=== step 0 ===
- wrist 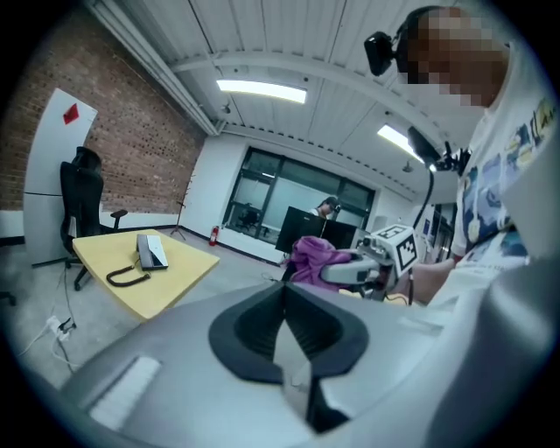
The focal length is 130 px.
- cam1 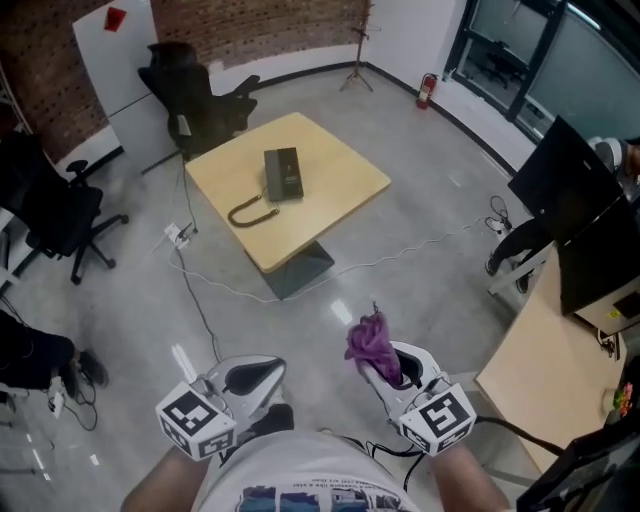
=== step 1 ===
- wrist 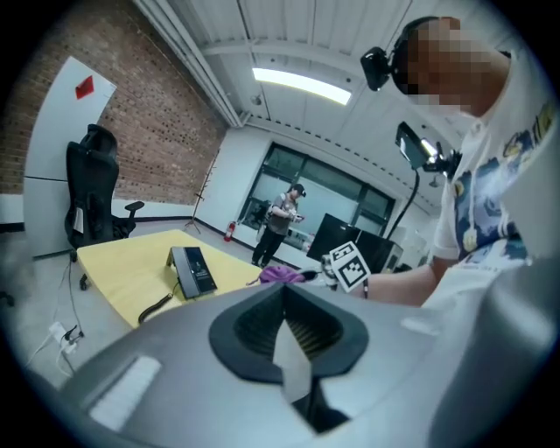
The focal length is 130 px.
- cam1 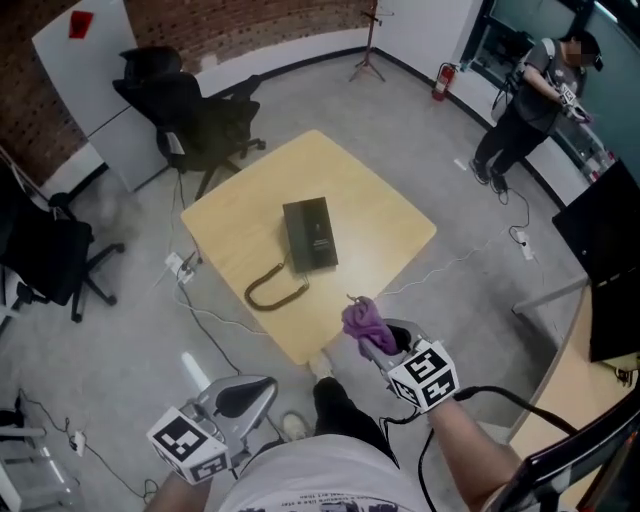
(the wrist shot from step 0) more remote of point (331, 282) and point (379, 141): point (379, 141)
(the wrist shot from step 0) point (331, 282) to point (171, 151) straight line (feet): 10
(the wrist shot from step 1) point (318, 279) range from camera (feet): 1
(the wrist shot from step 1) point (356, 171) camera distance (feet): 9
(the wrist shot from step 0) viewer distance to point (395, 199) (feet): 9
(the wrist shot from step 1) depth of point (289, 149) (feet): 10
